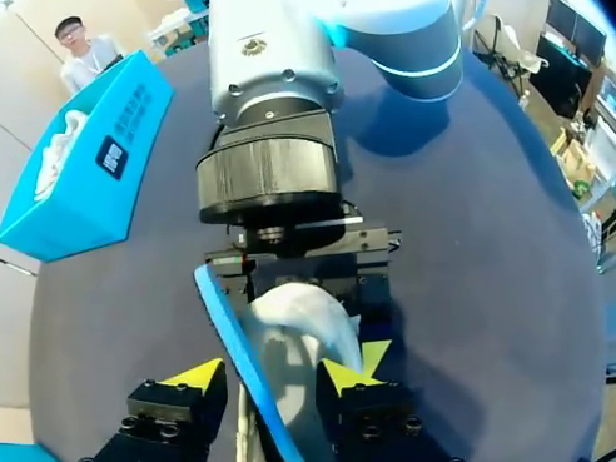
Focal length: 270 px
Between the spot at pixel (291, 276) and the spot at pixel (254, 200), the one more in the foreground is the spot at pixel (254, 200).
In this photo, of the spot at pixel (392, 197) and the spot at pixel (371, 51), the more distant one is the spot at pixel (392, 197).
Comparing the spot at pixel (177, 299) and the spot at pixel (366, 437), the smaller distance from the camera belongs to the spot at pixel (366, 437).
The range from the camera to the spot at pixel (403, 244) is 9.6 inches.
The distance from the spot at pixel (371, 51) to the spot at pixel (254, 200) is 7.7 inches.
